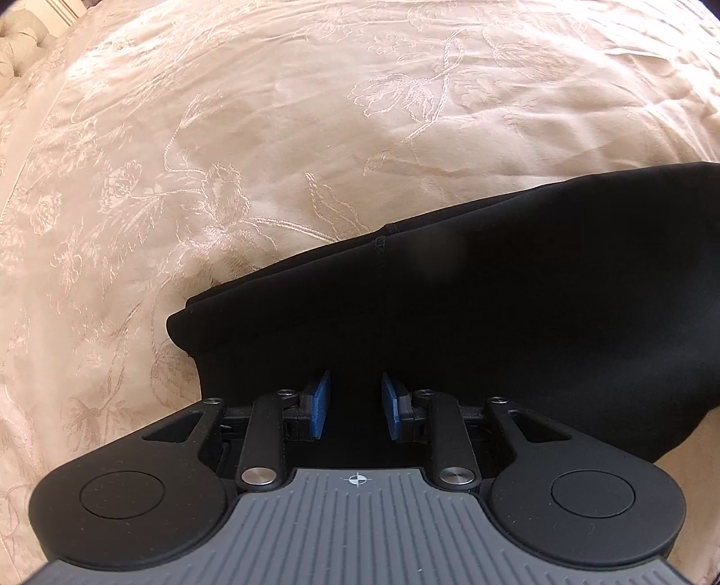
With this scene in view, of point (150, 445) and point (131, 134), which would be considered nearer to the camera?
point (150, 445)

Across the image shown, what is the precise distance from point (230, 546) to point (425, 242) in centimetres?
11.7

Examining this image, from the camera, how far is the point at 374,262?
131mm

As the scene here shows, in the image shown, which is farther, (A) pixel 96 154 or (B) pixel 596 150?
(A) pixel 96 154

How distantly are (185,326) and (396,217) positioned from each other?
0.11m

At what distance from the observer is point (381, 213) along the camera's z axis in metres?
0.14

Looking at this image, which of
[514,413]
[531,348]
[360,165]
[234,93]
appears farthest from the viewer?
[234,93]

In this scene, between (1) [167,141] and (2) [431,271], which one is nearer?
(2) [431,271]

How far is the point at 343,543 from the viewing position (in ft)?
0.15

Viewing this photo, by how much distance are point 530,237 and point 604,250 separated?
3.6cm

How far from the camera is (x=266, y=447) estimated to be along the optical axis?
7.0 cm

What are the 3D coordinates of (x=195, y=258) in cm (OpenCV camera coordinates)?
(-8.2, -2.1, 15.3)

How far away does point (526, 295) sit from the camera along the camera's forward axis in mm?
118

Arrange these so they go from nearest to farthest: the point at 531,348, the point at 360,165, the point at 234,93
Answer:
the point at 531,348, the point at 360,165, the point at 234,93

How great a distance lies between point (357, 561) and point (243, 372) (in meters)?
0.11

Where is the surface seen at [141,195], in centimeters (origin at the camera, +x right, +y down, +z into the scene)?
(-14.1, -6.8, 17.6)

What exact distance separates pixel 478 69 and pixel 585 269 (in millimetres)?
132

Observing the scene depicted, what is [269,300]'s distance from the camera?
5.25 inches

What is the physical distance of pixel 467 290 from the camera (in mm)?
125

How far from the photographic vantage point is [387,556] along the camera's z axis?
4.2 centimetres

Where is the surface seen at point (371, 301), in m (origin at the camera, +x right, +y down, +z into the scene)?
(0.005, 0.000, 0.130)

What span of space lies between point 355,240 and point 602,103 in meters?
0.17

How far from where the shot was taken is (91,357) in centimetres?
15.3
